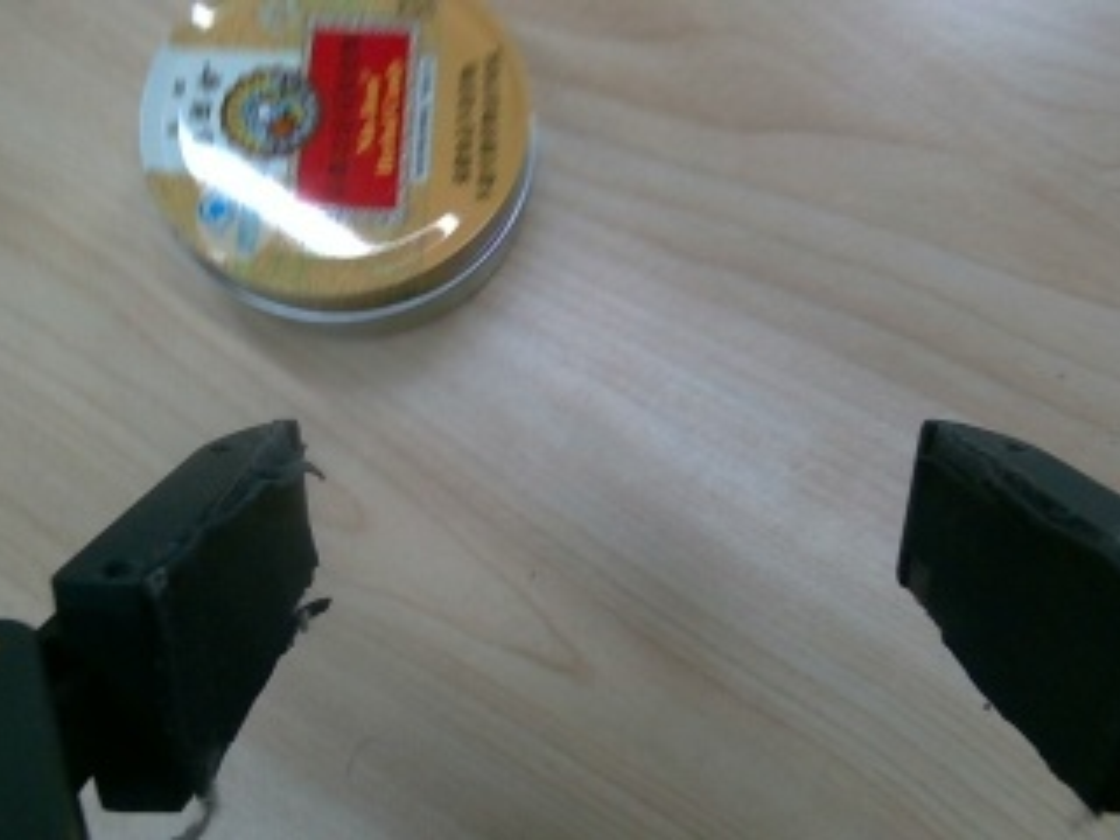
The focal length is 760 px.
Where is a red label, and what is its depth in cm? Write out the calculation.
Location: (358, 57)
Endpoints: (319, 117), (403, 122)
Span in the image = √((403 − 319)² + (122 − 117)²) = 84 px
True span ≈ 1.5 cm
Distance = focal length × true span ÷ span in the image = 760 × 1.5 ÷ 84 = 13.6 cm
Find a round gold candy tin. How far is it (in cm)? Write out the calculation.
Location: (337, 134)
Endpoints: (145, 162), (530, 162)
Span in the image = 530 − 145 = 385 px
True span ≈ 6.6 cm
Distance = focal length × true span ÷ span in the image = 760 × 6.6 ÷ 385 = 13.0 cm
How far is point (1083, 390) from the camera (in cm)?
15.4
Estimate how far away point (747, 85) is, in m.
0.16
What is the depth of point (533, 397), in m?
0.15
